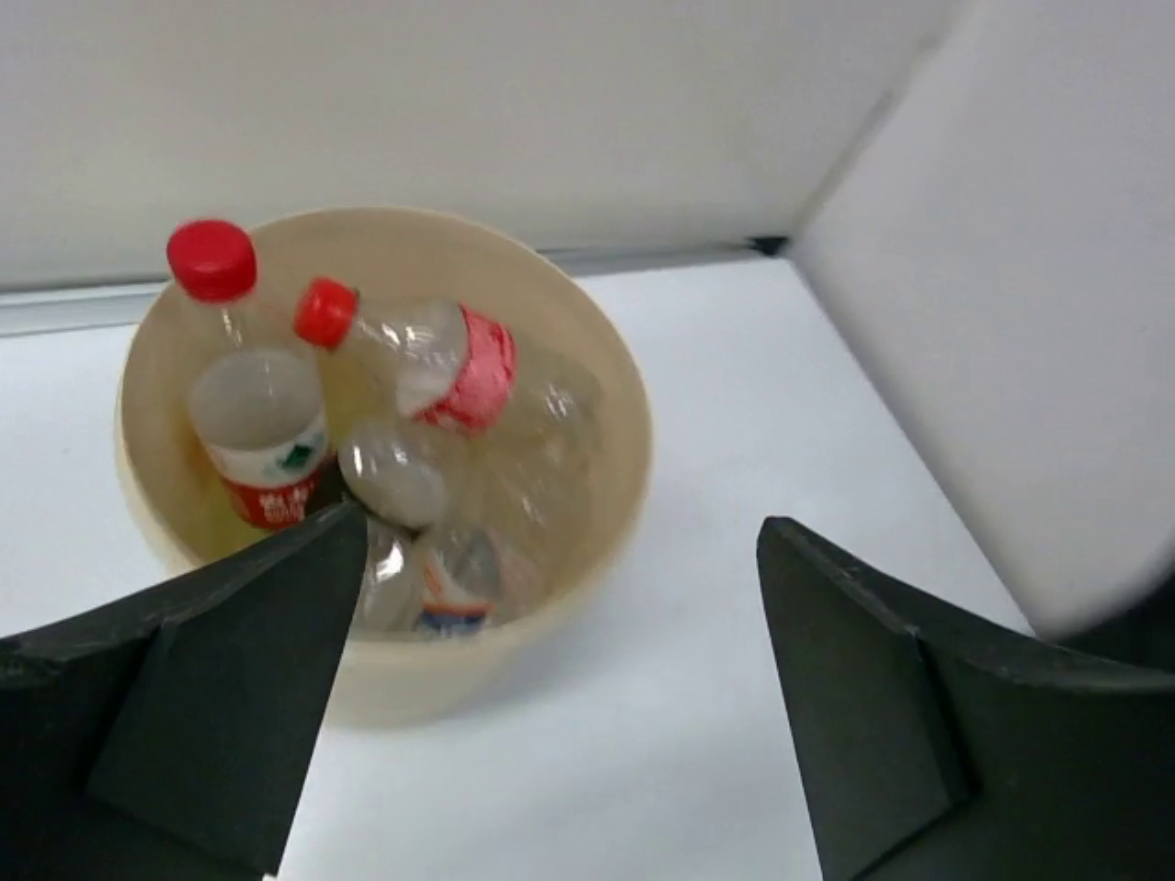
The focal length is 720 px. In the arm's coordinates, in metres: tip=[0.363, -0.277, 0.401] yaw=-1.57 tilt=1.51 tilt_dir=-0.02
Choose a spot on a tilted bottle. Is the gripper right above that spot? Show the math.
Tilted bottle: at (437, 360)
Where the gripper would land: (380, 813)
Error right in the image ≈ -0.024 m, after correcting for the viewing angle (in raw pixels, the point is right of the landing spot)
Error up in the image ≈ 0.156 m
Image right, in the arm's axes = (cos(yaw), sin(yaw)) = (cos(-1.57), sin(-1.57)) = (0.001, -1.000)
Image up, in the arm's axes = (-sin(yaw), cos(yaw)) = (1.000, 0.001)
Move = error right × image right + error up × image up = -0.024 × (0.001, -1.000) + 0.156 × (1.000, 0.001) = (0.156, 0.024) m
Target = tip + move = (0.363, -0.277) + (0.156, 0.024) = (0.519, -0.253) m
Distance to move = √(0.156² + 0.024²) = 0.158 m
Lined up (within 0.02 m)? 0.158 ≥ 0.02, so no
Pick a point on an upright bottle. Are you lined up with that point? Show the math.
Upright bottle: at (259, 419)
Where the gripper would land: (380, 813)
Error right in the image ≈ -0.099 m
Error up in the image ≈ 0.135 m
Image right, in the arm's axes = (cos(yaw), sin(yaw)) = (cos(-1.57), sin(-1.57)) = (0.001, -1.000)
Image up, in the arm's axes = (-sin(yaw), cos(yaw)) = (1.000, 0.001)
Move = error right × image right + error up × image up = -0.099 × (0.001, -1.000) + 0.135 × (1.000, 0.001) = (0.135, 0.099) m
Target = tip + move = (0.363, -0.277) + (0.135, 0.099) = (0.498, -0.178) m
Distance to move = √(0.135² + 0.099²) = 0.167 m
Lined up (within 0.02 m)? 0.167 ≥ 0.02, so no
